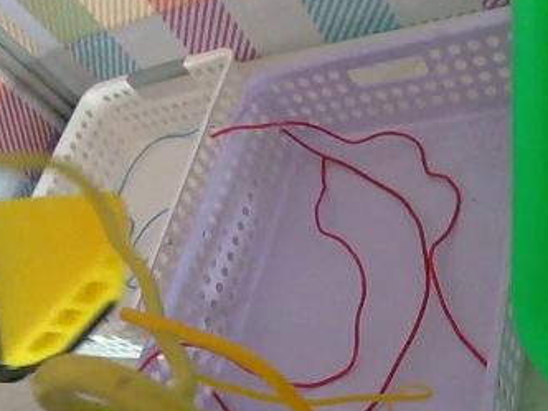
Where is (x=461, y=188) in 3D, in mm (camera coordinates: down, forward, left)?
(-13, 490, -144)

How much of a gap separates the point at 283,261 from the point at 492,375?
263mm

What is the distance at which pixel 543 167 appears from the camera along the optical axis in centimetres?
35.1

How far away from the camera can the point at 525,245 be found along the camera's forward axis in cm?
32.5

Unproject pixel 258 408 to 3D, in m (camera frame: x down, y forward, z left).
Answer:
(0.151, 0.474, 0.012)

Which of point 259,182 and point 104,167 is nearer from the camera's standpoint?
point 259,182

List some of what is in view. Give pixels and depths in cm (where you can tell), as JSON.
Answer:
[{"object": "green tray", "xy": [532, 182], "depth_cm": 34.5}, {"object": "red cable", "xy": [365, 284]}]

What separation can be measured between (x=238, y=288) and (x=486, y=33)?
273 mm

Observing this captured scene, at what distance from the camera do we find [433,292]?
0.45 meters

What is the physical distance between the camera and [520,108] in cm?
37.9

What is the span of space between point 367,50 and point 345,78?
34mm

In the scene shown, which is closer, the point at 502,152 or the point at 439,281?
the point at 439,281

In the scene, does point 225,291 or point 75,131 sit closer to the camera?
point 225,291

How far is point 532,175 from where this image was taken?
1.141ft

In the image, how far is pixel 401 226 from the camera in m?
0.50

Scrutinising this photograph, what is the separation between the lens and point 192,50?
80.7 centimetres

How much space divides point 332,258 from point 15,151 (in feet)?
1.88

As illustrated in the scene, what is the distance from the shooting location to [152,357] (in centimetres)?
48.3
